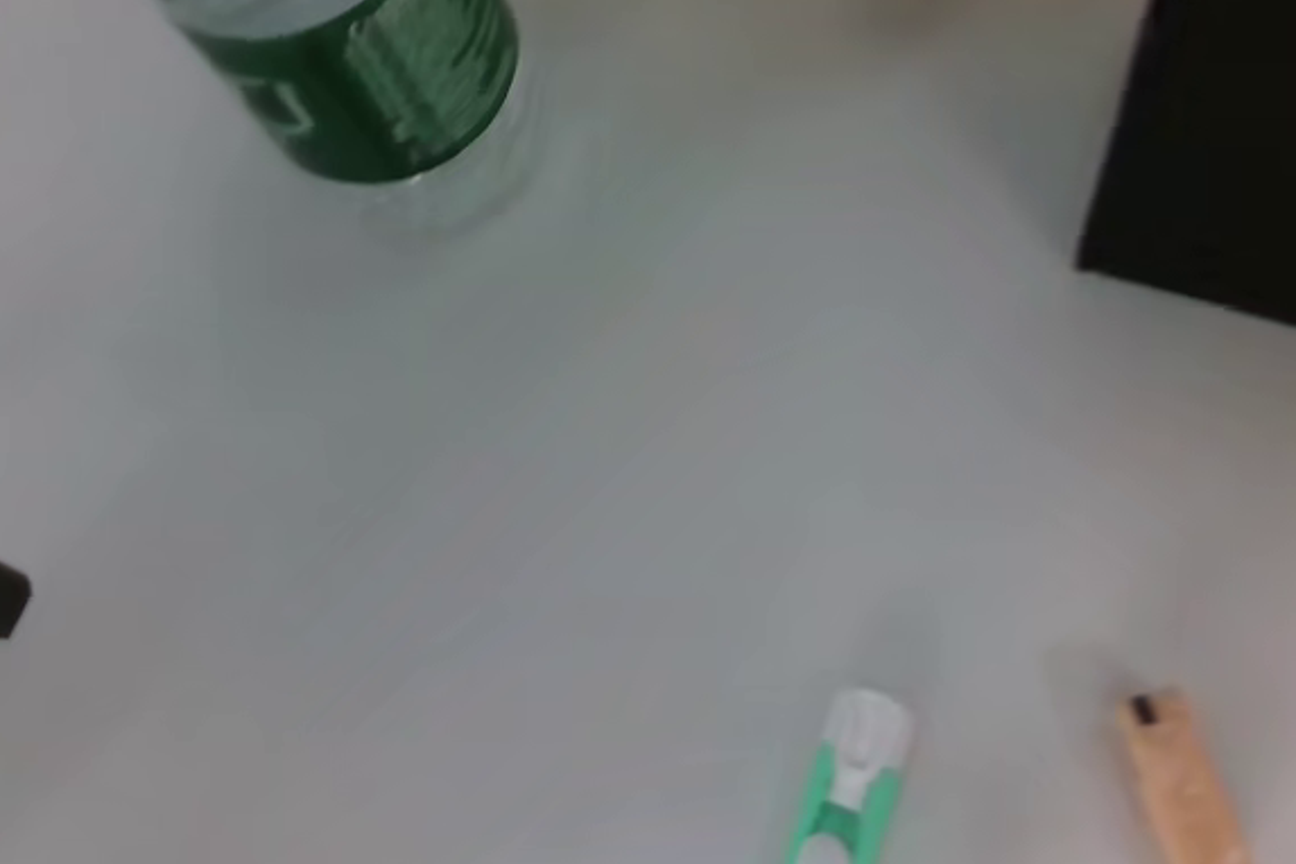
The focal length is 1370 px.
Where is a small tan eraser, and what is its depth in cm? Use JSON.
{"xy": [1181, 790], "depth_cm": 22.5}
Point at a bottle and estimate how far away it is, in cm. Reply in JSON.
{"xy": [358, 32], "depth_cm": 24.3}
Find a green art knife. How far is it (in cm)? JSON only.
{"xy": [831, 849], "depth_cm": 24.0}
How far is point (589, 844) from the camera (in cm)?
26.0
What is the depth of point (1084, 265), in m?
0.276
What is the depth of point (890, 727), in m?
0.247
